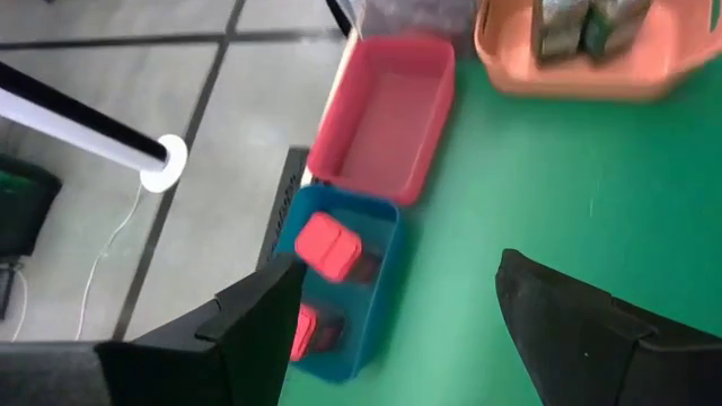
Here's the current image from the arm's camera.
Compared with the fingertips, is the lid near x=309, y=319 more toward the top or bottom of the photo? The lid near x=309, y=319 is nearer the bottom of the photo than the fingertips.
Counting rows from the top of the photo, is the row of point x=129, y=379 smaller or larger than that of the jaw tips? The row number is larger for point x=129, y=379.
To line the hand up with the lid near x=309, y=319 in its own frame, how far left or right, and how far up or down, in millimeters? In the tool frame, pointing the fingers straight at the lid near x=309, y=319 calls for a shift of 63 millimeters to the left and 167 millimeters down.
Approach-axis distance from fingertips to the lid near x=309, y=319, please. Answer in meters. 0.196 meters.
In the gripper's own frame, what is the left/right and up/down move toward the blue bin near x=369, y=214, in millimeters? You'd move 5 millimeters to the left and 107 millimeters down.
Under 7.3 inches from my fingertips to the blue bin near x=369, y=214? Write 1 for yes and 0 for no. 0
